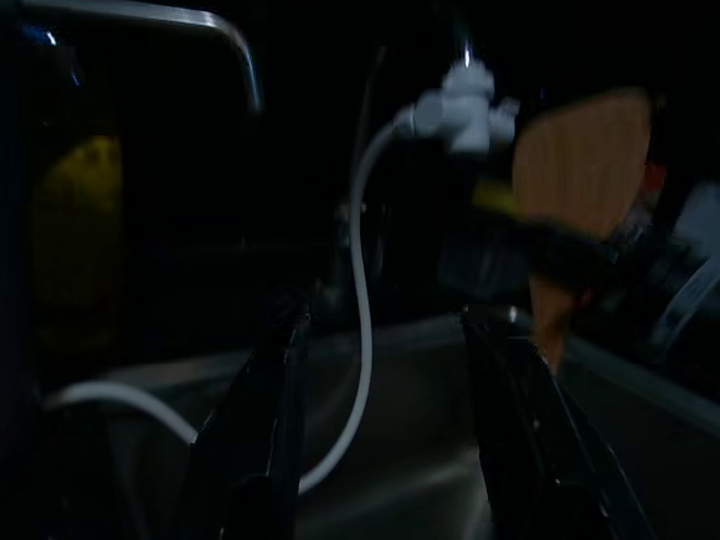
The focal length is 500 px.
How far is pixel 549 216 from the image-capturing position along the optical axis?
294 mm

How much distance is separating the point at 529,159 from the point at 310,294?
291mm

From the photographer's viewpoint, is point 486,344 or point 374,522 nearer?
point 486,344

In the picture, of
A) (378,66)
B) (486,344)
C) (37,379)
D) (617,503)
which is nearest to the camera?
(617,503)

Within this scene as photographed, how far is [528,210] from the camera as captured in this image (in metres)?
0.301

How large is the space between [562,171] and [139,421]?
331 millimetres

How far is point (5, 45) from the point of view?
0.692 ft

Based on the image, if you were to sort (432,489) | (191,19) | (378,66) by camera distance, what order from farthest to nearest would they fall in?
(432,489)
(378,66)
(191,19)

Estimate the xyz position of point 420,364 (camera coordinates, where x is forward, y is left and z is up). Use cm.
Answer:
(54.7, -6.6, -10.5)

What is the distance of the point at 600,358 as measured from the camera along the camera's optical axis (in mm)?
594

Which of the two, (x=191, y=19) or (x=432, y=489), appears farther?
(x=432, y=489)

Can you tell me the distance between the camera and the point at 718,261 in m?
0.260

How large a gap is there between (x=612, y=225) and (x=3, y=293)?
32.3cm

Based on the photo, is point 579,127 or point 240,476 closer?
point 240,476

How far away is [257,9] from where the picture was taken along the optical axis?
1.486ft

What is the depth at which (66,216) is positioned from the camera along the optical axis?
1.155 feet

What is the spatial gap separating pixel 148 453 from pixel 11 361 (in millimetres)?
127

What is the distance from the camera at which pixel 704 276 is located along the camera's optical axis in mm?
251

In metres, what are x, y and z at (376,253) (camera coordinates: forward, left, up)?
(0.489, -0.016, 0.015)

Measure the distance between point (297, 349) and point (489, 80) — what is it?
320 millimetres

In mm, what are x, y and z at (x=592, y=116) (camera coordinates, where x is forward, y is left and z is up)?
(288, -136, 90)

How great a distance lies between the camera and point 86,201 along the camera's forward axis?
0.356m

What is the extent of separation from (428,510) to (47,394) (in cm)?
41.1
